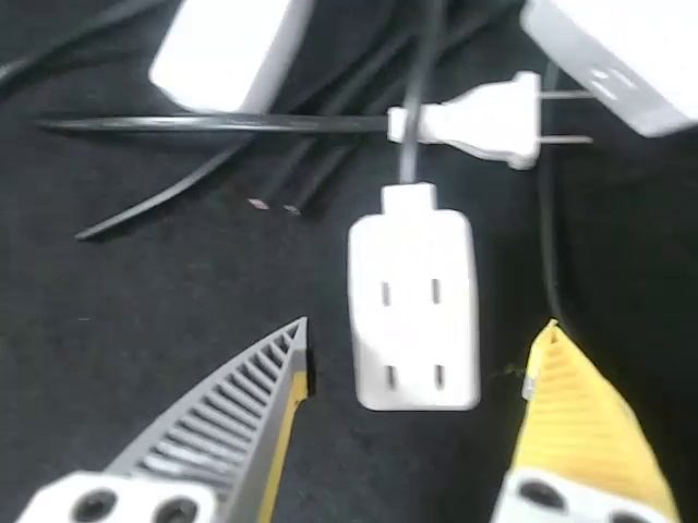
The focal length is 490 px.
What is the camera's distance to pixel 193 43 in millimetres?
136

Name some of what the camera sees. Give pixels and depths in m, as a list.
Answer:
- bench [132, 327]: 0.154 m

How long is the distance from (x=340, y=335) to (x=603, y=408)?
2.84 inches

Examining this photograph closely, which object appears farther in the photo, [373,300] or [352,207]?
[352,207]

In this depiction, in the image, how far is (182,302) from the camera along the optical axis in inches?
5.97

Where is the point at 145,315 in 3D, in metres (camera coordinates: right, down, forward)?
(-0.059, 0.019, 0.154)

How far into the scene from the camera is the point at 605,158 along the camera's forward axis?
133 millimetres

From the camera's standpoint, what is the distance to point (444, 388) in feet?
0.360

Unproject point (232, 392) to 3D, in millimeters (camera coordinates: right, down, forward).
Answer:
(-20, 27, 96)

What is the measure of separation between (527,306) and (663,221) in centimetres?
4.1

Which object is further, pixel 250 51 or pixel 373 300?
pixel 250 51

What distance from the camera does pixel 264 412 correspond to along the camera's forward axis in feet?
0.305

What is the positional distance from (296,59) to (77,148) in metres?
0.076

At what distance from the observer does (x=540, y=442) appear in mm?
82

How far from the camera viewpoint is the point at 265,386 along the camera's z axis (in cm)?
10.1

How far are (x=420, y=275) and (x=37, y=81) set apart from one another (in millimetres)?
143

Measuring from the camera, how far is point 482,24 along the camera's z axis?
0.461 feet
